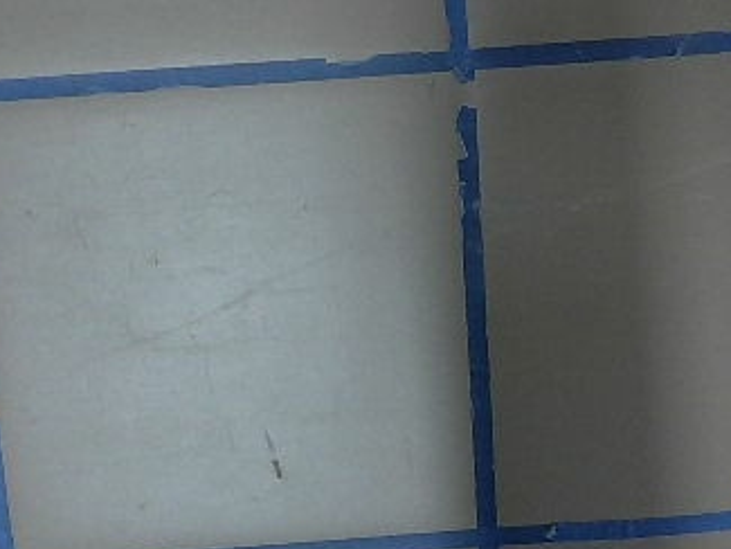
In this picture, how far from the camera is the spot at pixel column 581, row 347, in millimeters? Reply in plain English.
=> Measured from the camera, the spot at pixel column 581, row 347 is 510mm away.
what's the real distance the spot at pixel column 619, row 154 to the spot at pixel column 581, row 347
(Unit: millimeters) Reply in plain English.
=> The segment joining the spot at pixel column 619, row 154 and the spot at pixel column 581, row 347 has a length of 96mm.
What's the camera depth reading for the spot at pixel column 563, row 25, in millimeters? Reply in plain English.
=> The z-distance from the camera to the spot at pixel column 563, row 25 is 474mm.
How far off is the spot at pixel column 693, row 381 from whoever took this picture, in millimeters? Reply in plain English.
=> The camera is separated from the spot at pixel column 693, row 381 by 514mm.
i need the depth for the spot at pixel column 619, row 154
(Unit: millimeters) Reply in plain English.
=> In camera coordinates, the spot at pixel column 619, row 154 has a depth of 488mm.
